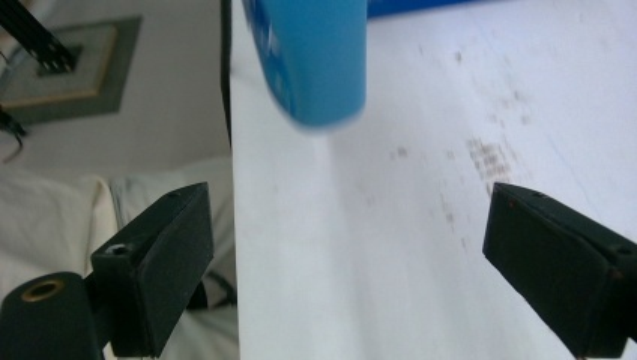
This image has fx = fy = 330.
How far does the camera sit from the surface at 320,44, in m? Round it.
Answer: Depth: 0.10 m.
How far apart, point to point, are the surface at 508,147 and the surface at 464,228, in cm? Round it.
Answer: Around 9 cm, point to point.
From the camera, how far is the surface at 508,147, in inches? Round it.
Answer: Maybe 12 in.
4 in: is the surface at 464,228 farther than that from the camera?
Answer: Yes.
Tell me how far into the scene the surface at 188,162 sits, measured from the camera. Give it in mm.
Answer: 1119 mm.
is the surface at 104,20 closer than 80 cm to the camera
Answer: No.
